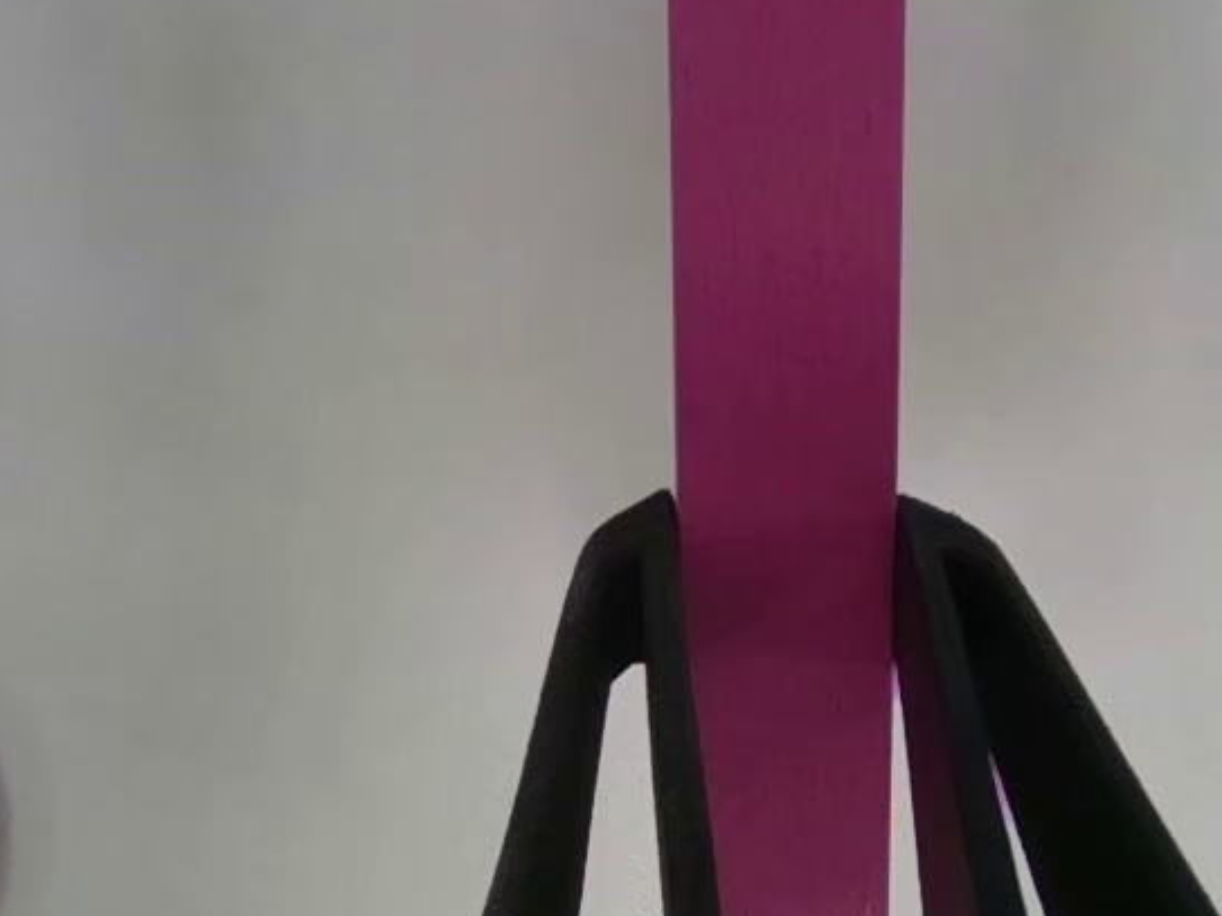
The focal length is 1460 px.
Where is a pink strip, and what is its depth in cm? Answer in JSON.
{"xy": [815, 376], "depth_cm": 11.4}
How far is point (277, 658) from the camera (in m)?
0.193
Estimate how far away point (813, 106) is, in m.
0.108
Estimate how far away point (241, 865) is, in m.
0.204
